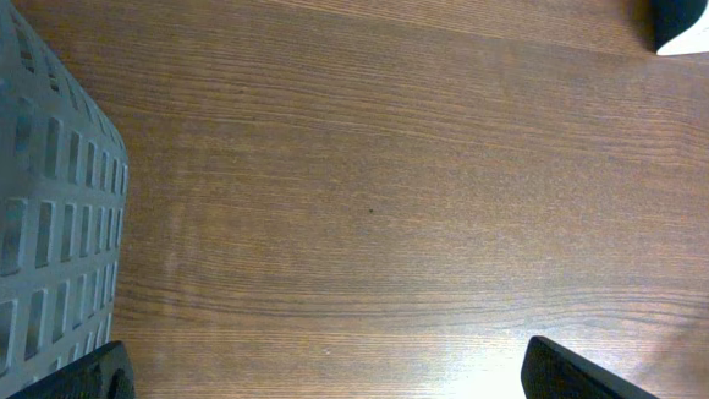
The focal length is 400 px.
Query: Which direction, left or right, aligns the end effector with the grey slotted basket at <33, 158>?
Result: left
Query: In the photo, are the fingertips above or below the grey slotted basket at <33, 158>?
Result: below
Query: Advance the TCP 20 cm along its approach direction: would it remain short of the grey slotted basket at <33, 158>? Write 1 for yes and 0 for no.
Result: 0
